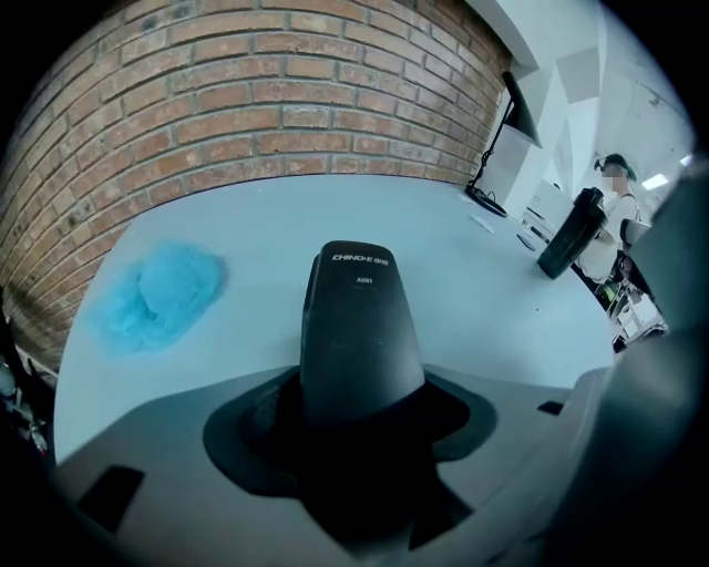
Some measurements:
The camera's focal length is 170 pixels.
What's the camera's distance to pixel column 365, row 130, in millimetres? Digits only.

348

What's the camera's distance to the desk telephone located at column 360, row 321, in millimetres? Digits only.

94

What's the camera's distance to pixel column 429, row 154, in millimetres? Digits only.

466

What's the camera's distance to pixel column 478, row 198, in millimetres? Digits only.

467

What's the camera's distance to pixel column 356, row 146, in millimetres? Digits only.

375

